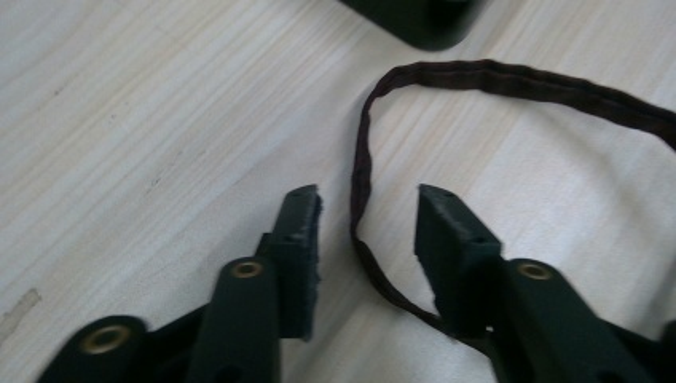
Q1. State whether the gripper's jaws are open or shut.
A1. Open

Q2. What distance separates the strap near x=359, y=168 from the camera (cm)? Number only.
A2. 13.4

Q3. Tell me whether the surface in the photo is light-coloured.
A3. Yes, the surface is a pale wood-grain colour.

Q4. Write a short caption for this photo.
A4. Gripper over a dark strap on a pale wood-grain surface

